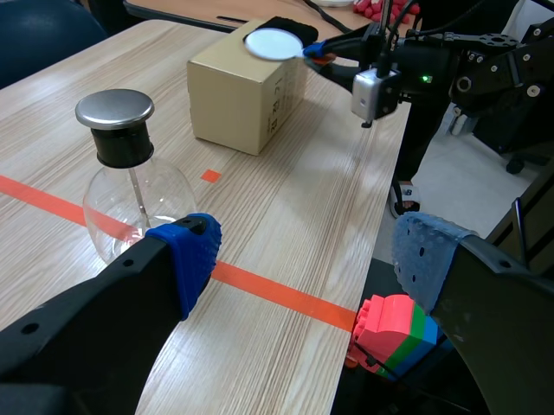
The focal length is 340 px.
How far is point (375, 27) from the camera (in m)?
0.358
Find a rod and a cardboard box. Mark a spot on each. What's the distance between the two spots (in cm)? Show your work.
Rod: pixel (132, 170), depth ~ 24.8 cm
Cardboard box: pixel (243, 94), depth ~ 38.5 cm
Difference in the image plane ~ 12.4 cm
Depth difference = 38.5 - 24.8 = 13.7 cm
Total distance = sqrt(difference in the image plane**2 + depth difference**2) = sqrt(12.4**2 + 13.7**2) = 18.5 cm
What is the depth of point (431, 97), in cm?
36.7
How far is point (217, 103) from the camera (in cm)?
40.7
